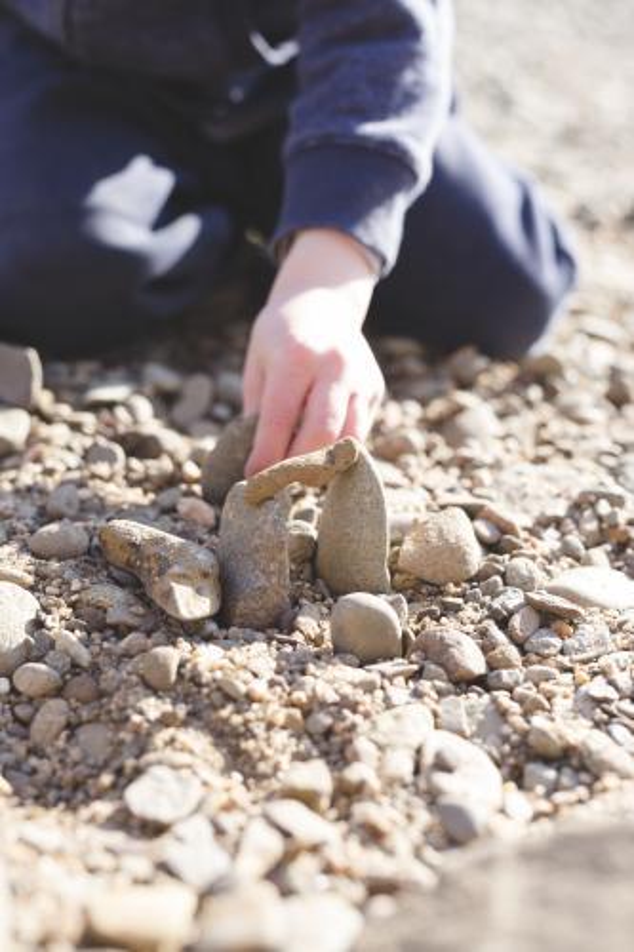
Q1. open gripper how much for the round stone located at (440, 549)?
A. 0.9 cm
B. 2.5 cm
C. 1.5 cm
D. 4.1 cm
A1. D

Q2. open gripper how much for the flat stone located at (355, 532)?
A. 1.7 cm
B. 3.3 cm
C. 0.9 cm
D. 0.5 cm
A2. B

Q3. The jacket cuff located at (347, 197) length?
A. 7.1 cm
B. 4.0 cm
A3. A

